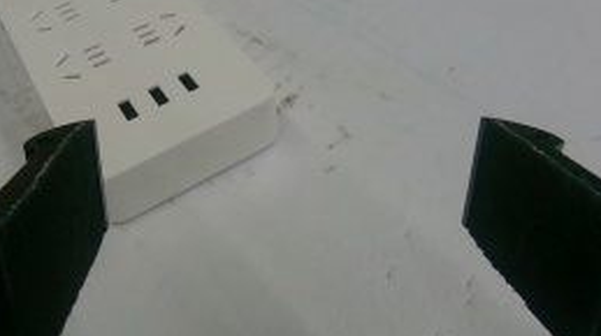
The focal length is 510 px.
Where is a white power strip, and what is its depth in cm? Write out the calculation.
Pixel: (135, 66)
Opposite edges: (38, 90), (196, 5)
Span in the image = √((196 - 38)² + (90 - 5)²) = 179 px
Real span ≈ 8.4 cm
Distance = focal length · real span / span in the image = 510 · 8.4 / 179 = 23.9 cm
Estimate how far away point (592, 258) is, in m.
0.08
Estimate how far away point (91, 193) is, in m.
0.11
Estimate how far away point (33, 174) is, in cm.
8.5
